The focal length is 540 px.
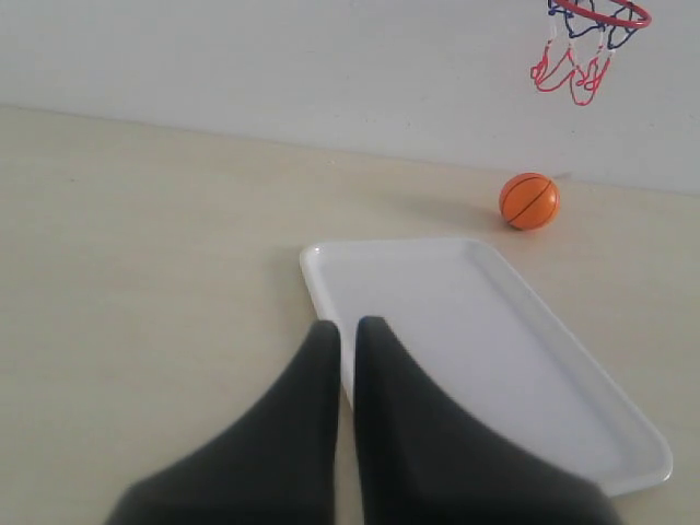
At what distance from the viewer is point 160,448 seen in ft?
0.97

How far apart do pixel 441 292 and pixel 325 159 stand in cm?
26.3

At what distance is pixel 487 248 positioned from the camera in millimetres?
520

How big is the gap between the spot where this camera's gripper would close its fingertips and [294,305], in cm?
30.0

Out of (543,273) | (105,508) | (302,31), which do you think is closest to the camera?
(105,508)

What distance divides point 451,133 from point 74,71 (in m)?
0.44

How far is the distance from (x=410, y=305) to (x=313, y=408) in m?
0.36

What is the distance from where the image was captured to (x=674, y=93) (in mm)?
636

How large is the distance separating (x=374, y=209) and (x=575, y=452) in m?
0.30

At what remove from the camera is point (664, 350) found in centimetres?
43.7

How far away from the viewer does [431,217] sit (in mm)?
572

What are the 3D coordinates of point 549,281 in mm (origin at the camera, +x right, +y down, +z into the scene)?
(186, 40, 498)

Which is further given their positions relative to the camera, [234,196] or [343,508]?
[234,196]

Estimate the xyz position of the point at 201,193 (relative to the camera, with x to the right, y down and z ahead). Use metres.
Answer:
(-0.147, -0.045, 0.541)

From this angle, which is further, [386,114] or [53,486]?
[386,114]

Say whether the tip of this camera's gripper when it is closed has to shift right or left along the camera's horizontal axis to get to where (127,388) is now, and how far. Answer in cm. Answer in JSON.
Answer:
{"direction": "left", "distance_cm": 13.4}

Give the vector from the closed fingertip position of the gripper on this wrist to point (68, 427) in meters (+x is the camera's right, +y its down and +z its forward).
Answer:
(-0.156, 0.072, 0.180)

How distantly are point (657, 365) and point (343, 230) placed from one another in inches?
11.19

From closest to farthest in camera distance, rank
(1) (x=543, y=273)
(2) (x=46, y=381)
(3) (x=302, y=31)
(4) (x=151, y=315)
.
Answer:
1. (2) (x=46, y=381)
2. (4) (x=151, y=315)
3. (1) (x=543, y=273)
4. (3) (x=302, y=31)

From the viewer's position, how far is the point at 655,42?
60.3 centimetres

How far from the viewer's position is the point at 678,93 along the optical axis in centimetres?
63.6

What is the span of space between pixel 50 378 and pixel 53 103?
0.43 m

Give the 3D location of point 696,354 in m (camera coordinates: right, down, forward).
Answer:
(0.280, 0.094, 0.437)

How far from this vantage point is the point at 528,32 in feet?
1.95

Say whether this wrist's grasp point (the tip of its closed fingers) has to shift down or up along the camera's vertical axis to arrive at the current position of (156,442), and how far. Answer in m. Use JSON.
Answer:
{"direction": "down", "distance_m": 0.081}

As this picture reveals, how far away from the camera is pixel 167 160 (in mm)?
589
